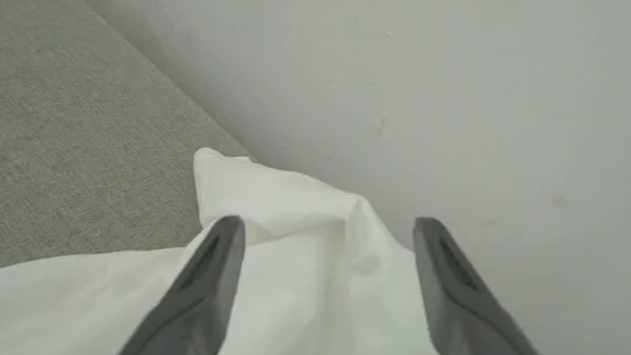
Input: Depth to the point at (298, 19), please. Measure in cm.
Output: 31.8 cm.
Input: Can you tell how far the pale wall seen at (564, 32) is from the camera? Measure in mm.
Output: 225 mm.
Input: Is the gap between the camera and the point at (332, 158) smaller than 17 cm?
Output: No.
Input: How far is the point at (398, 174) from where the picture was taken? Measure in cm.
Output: 33.7 cm.
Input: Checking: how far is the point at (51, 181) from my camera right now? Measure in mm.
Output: 225 mm.
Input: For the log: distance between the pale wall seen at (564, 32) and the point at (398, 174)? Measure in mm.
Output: 150 mm.
